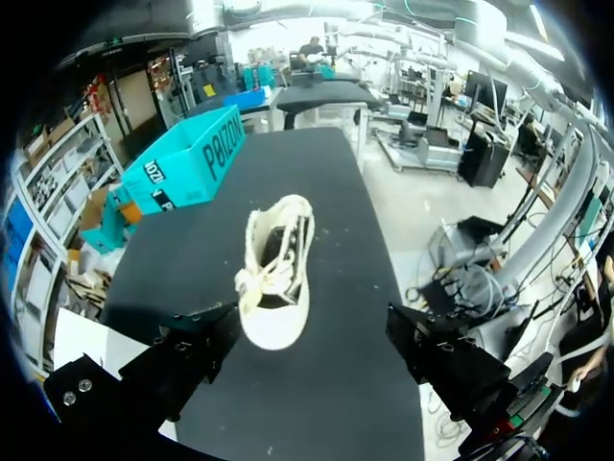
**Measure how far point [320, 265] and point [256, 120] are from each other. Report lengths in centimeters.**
Around 140.2 cm

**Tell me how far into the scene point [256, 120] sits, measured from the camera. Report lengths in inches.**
Around 50.7 in

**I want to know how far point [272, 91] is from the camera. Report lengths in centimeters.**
Around 156.4 cm

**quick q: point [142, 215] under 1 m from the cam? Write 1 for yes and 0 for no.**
1

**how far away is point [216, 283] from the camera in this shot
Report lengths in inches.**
Around 12.7 in

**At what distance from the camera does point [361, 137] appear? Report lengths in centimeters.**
Around 135.0 cm

